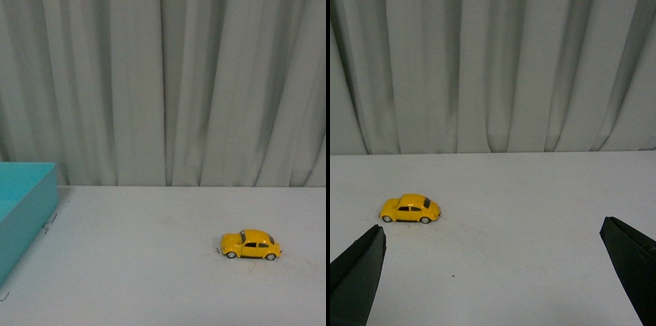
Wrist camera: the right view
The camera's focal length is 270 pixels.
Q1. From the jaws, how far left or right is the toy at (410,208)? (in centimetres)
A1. Close to 9.0 centimetres left.

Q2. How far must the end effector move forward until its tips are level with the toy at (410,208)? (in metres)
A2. 0.273 metres from the fingertips.

